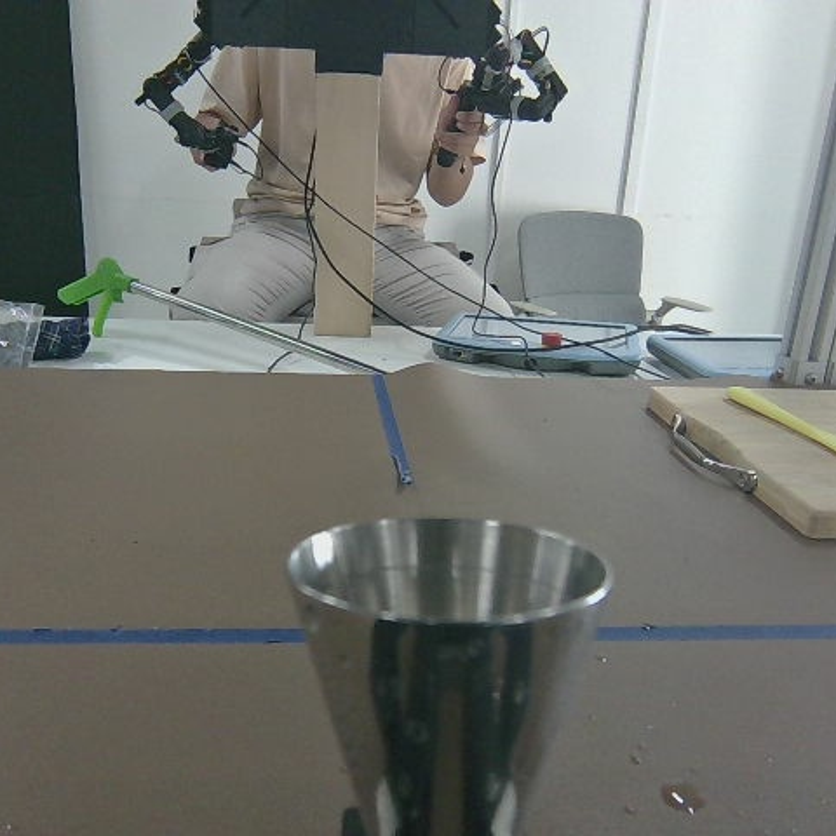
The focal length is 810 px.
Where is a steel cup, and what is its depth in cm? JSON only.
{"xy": [450, 627], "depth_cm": 17.0}
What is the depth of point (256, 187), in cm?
171.1
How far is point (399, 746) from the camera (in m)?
0.180
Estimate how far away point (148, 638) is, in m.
0.332
